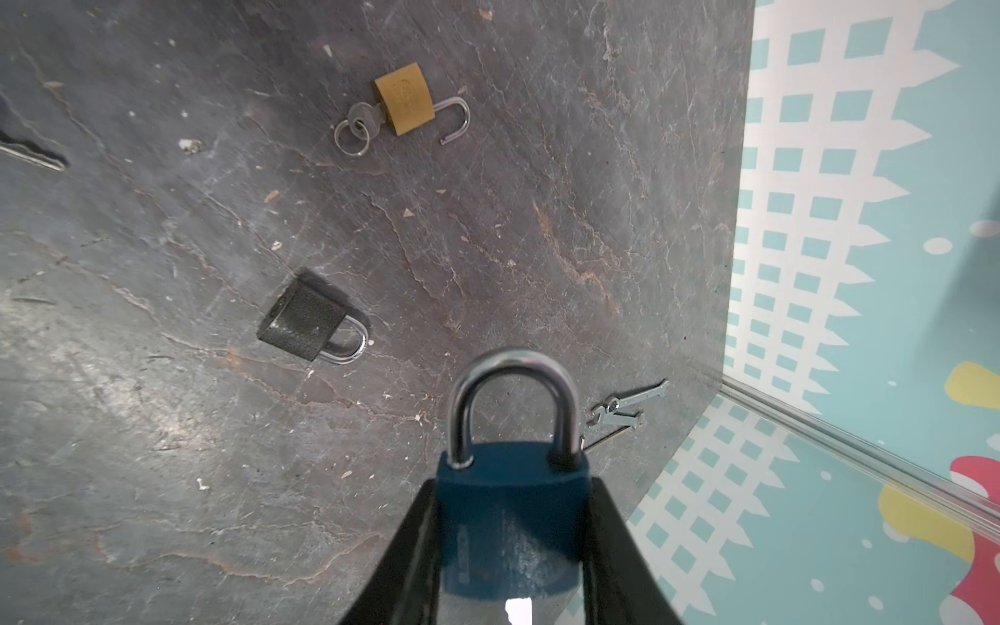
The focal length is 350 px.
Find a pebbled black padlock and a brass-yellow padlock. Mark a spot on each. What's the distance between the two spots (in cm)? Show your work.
Pebbled black padlock: pixel (303, 320), depth ≈ 17.3 cm
Brass-yellow padlock: pixel (404, 94), depth ≈ 17.3 cm
Difference in the image plane ≈ 11.6 cm
Depth difference = 17.3 - 17.3 = 0.0 cm
Straight-line distance = √(difference in the image plane² + depth difference²) = √(11.6² + 0.0²) = 11.6 cm
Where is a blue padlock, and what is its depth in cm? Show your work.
Pixel: (512, 489)
Edge pixels: (437, 478), (588, 470)
Size in the image = √((588 - 437)² + (478 - 470)²) = 151 px
Actual size ≈ 3.7 cm
Depth = focal length · actual size / size in the image = 350 · 3.7 / 151 = 8.6 cm
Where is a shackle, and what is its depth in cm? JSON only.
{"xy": [519, 361], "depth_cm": 8.6}
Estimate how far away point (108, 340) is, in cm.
14.2
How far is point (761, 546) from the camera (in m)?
0.583
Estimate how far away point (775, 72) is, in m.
0.415
